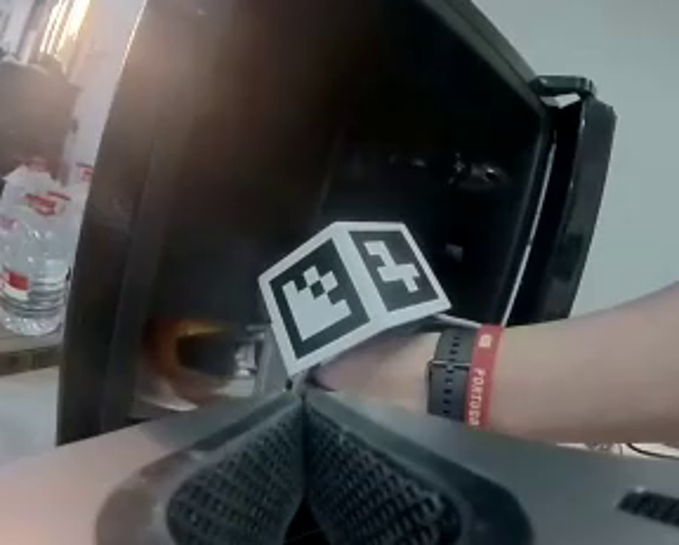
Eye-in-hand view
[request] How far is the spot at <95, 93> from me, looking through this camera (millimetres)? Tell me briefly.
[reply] Looking through the camera, the spot at <95, 93> is about 1981 millimetres away.
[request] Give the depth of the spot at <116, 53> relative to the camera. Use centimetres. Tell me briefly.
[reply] In this image, the depth of the spot at <116, 53> is roughly 189.1 centimetres.
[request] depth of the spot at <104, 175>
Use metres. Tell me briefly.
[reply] The spot at <104, 175> lies at roughly 0.120 metres from the camera.
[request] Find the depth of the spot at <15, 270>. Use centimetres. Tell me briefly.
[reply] The spot at <15, 270> has a depth from the camera of 99.4 centimetres.
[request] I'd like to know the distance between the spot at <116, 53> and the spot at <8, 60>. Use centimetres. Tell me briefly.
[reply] The 3D distance between the spot at <116, 53> and the spot at <8, 60> comes to 86.9 centimetres.
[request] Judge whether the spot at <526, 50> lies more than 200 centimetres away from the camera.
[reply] no
